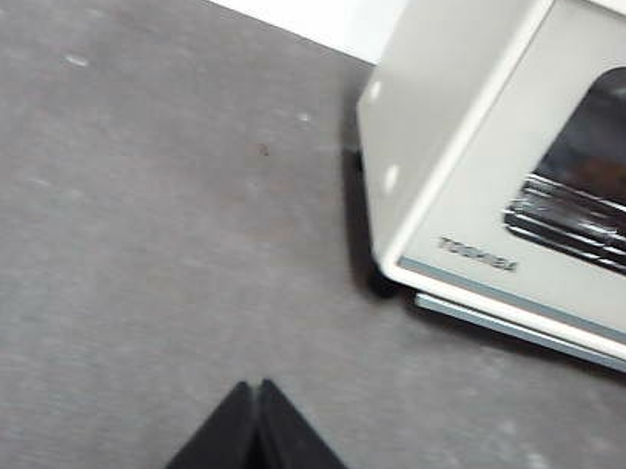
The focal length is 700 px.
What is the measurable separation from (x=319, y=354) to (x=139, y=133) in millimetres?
194

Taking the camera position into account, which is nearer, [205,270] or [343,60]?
[205,270]

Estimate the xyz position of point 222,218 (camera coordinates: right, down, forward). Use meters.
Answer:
(-0.051, -0.009, 0.394)

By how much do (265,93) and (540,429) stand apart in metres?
0.33

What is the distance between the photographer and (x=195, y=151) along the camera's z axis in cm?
44.5

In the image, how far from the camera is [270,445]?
0.10 meters

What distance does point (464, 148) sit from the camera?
1.091 feet

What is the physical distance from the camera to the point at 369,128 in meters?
0.51

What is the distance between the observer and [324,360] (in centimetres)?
33.1

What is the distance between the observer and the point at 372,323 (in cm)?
37.0

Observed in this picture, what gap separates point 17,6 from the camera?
51.8 cm

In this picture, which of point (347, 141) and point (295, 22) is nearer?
point (347, 141)

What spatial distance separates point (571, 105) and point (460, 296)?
0.11 metres

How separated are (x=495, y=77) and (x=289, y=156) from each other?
0.667ft

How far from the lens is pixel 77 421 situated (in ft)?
0.82

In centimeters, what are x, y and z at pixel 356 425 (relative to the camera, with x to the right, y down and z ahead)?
(1.9, 8.2, 30.6)

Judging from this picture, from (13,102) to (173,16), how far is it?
0.26 m

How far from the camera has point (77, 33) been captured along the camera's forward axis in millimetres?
520

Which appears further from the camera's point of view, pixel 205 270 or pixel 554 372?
pixel 554 372

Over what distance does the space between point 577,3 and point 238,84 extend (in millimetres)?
313

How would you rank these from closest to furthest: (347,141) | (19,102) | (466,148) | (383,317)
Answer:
(466,148) < (383,317) < (19,102) < (347,141)

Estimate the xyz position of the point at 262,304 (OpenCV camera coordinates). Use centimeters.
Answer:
(-2.5, 3.5, 34.6)

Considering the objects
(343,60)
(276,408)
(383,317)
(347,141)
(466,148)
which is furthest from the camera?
(343,60)
